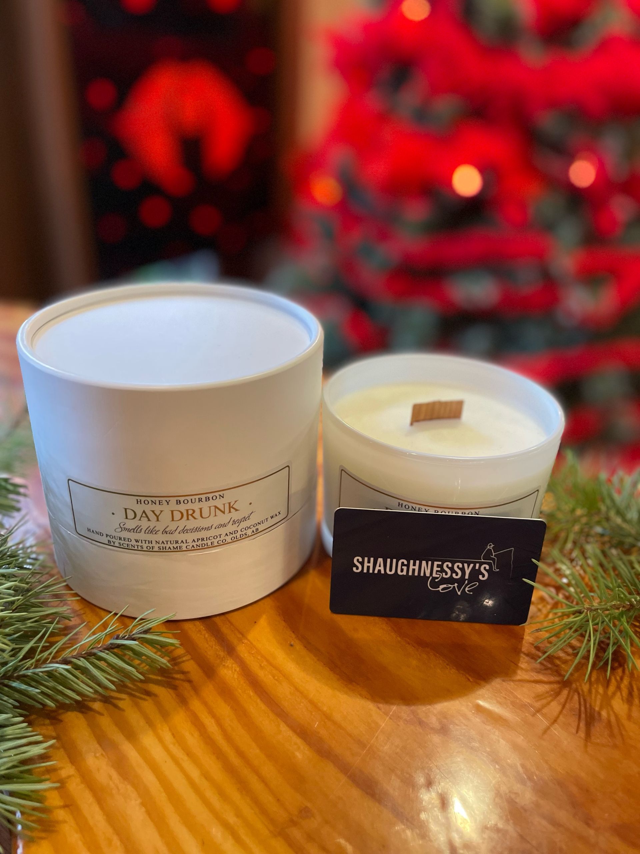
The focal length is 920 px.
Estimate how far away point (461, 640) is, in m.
0.397
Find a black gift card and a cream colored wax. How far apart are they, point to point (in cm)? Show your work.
Black gift card: pixel (434, 565), depth ≈ 38.9 cm
Cream colored wax: pixel (437, 447), depth ≈ 40.2 cm
Difference in the image plane ≈ 4.9 cm
Depth difference = 40.2 − 38.9 = 1.3 cm
Straight-line distance = √(difference in the image plane² + depth difference²) = √(4.9² + 1.3²) = 5.1 cm
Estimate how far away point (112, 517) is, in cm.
36.9
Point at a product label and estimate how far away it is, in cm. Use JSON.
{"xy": [181, 515], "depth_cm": 36.6}
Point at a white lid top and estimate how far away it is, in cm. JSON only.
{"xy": [171, 335], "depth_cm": 40.6}
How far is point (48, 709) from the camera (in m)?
0.357
